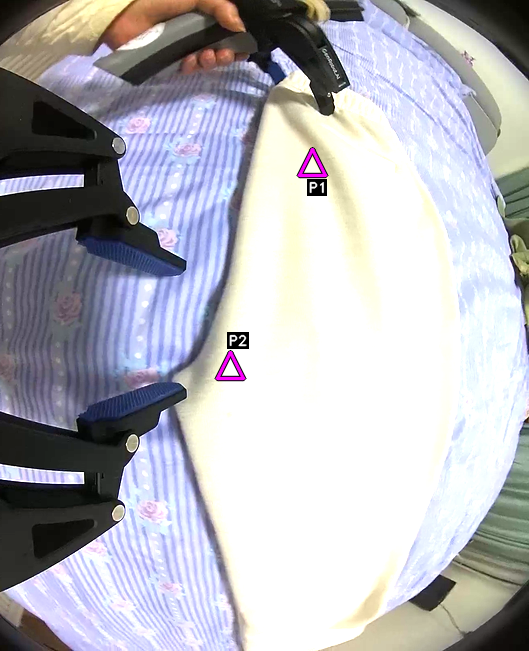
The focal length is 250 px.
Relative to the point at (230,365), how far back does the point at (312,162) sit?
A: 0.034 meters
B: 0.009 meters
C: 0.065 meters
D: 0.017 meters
A
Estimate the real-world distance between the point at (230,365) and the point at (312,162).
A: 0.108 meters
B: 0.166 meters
B
